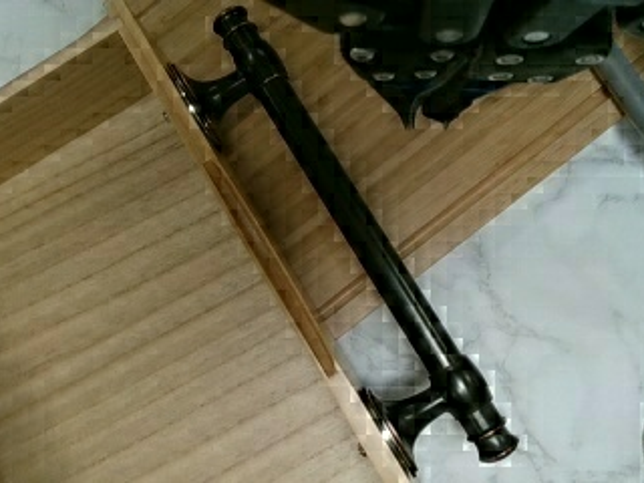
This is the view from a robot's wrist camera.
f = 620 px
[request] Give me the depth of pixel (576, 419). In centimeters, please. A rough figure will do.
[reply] around 42 cm
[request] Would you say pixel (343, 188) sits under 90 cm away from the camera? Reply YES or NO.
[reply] YES
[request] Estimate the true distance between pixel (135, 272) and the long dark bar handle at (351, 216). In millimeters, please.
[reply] around 163 mm
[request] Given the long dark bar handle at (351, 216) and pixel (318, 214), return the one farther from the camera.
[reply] pixel (318, 214)
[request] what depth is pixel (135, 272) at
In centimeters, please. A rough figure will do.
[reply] around 43 cm
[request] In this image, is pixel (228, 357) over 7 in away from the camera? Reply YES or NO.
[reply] YES
